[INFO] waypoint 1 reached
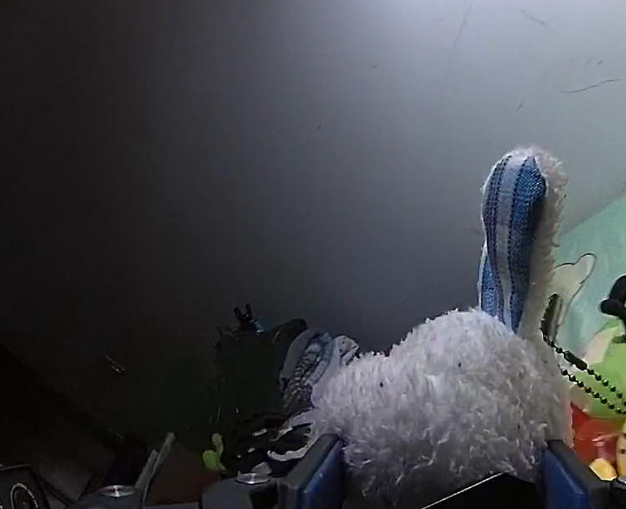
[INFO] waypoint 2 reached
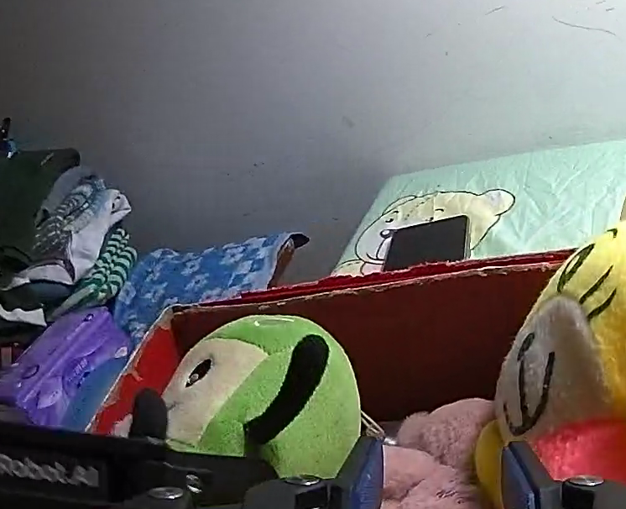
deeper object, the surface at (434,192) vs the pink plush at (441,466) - the surface at (434,192)
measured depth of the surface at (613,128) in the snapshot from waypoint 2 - 598 millimetres
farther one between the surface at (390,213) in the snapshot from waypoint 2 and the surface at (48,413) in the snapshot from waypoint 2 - the surface at (390,213) in the snapshot from waypoint 2
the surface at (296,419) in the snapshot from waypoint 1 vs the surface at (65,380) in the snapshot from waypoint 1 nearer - the surface at (296,419) in the snapshot from waypoint 1
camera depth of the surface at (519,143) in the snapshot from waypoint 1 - 708 millimetres
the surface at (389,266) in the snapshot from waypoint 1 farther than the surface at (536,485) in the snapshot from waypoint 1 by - 859 millimetres
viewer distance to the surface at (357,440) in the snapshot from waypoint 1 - 138 millimetres
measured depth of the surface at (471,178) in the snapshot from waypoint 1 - 782 millimetres
